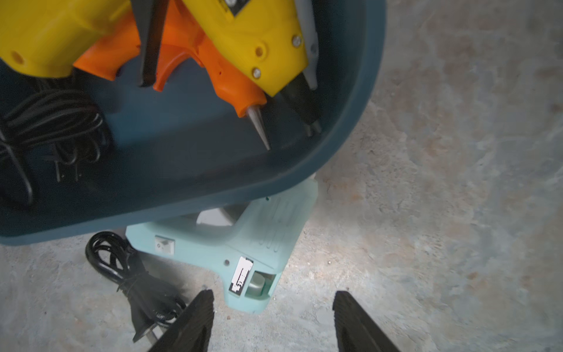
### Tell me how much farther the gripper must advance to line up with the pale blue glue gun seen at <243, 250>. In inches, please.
~1.5 in

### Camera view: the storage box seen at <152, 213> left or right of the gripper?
left

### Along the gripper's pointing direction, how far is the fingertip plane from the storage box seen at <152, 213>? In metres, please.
~0.013 m

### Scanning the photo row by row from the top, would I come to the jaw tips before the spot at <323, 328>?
yes

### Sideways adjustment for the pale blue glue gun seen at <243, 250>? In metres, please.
left by 0.020 m

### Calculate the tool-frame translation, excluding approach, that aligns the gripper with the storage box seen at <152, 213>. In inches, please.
left by 2.2 in, up by 1.4 in

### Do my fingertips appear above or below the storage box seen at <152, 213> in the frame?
below

